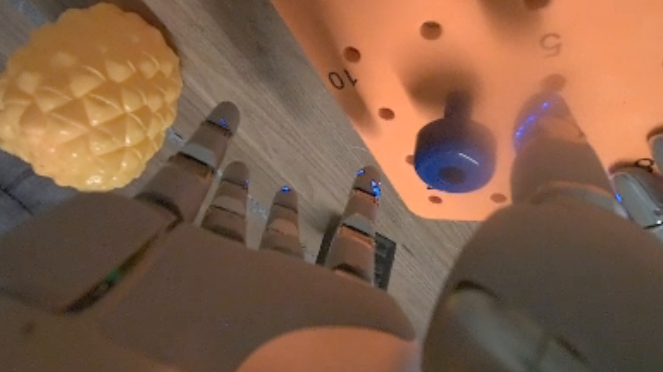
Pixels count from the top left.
Query: Give me the direct distance from the ball near (88,93) to the peg near (453,154). Roughly is fine.
Result: Around 16 centimeters
Query: Tell me the distance from the camera to the ball near (88,93). Roughly is fine.
Result: Around 18 centimeters
Query: Ignore everything else; how wide is the peg near (453,154)? Roughly is fine.
Result: Around 3 centimeters
